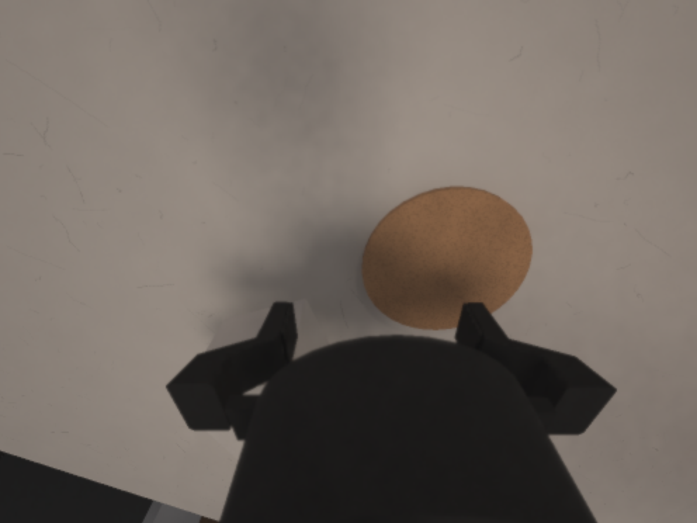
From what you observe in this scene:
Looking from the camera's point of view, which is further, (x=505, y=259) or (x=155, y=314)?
(x=155, y=314)

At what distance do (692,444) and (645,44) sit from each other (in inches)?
12.97

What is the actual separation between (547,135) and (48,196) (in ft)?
0.79

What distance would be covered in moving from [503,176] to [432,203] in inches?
1.35

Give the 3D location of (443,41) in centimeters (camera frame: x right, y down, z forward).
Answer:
(3.6, -8.3, 10.7)

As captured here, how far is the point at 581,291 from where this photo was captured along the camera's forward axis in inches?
6.44

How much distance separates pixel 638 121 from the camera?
0.12 m

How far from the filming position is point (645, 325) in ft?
0.57

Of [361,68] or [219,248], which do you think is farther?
[219,248]

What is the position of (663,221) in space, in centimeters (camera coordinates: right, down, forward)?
(15.6, -2.0, 14.0)

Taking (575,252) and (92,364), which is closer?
(575,252)

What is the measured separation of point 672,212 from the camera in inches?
5.43

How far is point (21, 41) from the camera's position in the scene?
0.11 meters

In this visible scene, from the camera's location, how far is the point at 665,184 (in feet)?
0.43

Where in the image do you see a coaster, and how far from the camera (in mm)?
(446,256), 150 mm

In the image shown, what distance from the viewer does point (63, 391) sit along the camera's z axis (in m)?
0.23

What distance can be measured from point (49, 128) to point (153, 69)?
0.06 metres

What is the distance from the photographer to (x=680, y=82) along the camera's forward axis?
111 millimetres
